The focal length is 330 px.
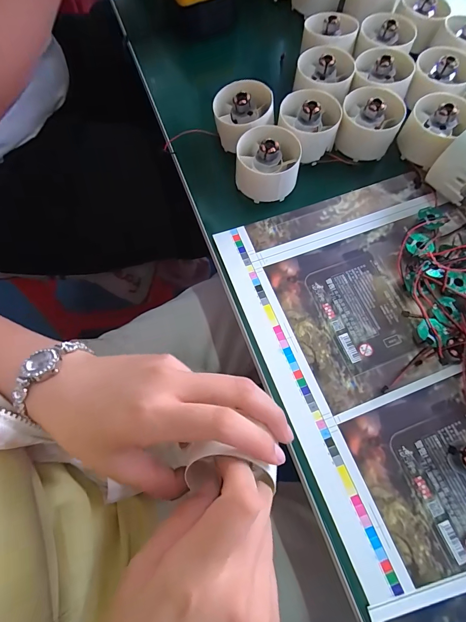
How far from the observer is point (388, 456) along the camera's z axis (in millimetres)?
216

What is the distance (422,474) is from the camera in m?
0.211

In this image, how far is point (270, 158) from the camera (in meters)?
0.264

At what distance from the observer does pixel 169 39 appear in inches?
15.41

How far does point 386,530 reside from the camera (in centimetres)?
20.0

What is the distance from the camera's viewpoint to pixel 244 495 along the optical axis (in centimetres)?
14.7

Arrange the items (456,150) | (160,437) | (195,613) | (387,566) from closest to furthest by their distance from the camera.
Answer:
(195,613), (160,437), (387,566), (456,150)

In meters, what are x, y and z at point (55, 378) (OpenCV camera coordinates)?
(-0.110, 0.042, 0.204)

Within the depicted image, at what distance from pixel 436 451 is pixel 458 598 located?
77mm

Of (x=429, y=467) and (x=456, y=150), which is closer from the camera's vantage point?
(x=429, y=467)

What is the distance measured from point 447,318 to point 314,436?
4.96 inches

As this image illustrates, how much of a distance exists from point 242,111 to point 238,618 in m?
0.333

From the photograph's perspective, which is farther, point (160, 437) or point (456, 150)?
point (456, 150)

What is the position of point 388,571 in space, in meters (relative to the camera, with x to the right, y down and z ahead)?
(0.091, 0.151, 0.193)

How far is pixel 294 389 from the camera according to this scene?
0.233m

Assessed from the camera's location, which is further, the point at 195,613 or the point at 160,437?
the point at 160,437

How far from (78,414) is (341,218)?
0.245m

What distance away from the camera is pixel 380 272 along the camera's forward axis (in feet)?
0.867

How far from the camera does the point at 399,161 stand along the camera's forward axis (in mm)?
304

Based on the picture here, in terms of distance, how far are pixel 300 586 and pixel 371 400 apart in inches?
9.66

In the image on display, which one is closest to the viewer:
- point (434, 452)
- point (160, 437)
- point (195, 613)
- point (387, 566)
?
point (195, 613)

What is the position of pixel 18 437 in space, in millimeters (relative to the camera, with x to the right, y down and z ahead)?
(-133, 78, 205)

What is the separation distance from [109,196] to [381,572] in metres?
0.507
